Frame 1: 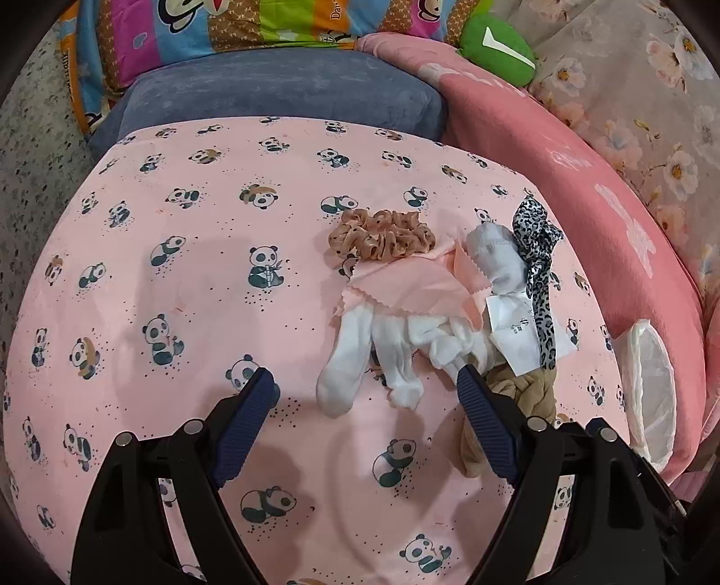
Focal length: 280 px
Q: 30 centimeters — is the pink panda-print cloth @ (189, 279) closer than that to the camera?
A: Yes.
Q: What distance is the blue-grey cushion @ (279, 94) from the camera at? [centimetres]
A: About 35 centimeters.
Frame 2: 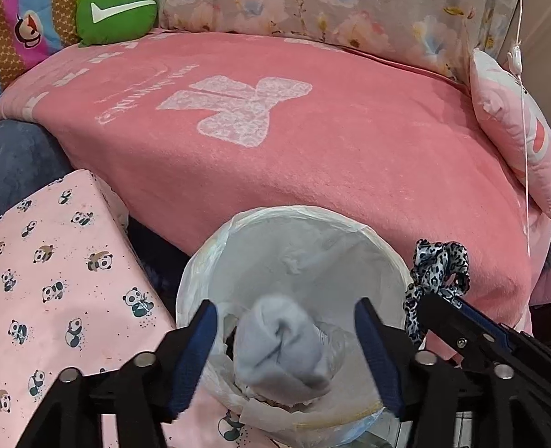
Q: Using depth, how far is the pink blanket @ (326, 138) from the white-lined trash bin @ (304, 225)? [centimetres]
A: About 15 centimeters.
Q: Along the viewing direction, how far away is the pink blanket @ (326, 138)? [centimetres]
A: About 40 centimeters.
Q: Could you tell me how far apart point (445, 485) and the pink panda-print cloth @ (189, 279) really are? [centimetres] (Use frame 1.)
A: About 22 centimeters.
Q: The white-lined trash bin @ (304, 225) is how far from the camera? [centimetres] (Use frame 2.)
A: About 35 centimeters.
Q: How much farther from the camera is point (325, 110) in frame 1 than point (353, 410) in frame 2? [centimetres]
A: 22 centimeters.
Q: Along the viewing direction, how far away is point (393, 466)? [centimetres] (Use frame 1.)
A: About 14 centimeters.
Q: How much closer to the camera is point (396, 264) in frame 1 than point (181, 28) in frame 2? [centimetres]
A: 70 centimeters.
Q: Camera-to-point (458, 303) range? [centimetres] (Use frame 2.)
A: About 13 centimeters.
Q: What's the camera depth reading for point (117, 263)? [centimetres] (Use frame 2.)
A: About 28 centimeters.
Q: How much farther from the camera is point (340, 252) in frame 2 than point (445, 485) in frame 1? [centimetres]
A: 22 centimeters.
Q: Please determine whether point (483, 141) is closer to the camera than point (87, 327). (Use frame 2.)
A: No.
